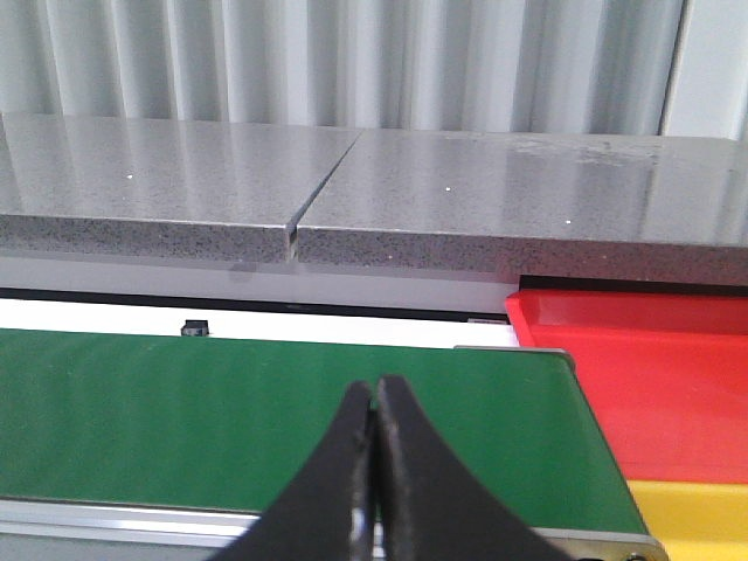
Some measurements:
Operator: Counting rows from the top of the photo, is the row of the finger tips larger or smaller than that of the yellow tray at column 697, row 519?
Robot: smaller
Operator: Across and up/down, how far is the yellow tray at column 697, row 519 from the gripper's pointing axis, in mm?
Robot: 179 millimeters right, then 176 millimeters down
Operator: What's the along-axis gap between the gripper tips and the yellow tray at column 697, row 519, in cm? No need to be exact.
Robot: around 16 centimeters
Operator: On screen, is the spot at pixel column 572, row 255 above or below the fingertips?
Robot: above
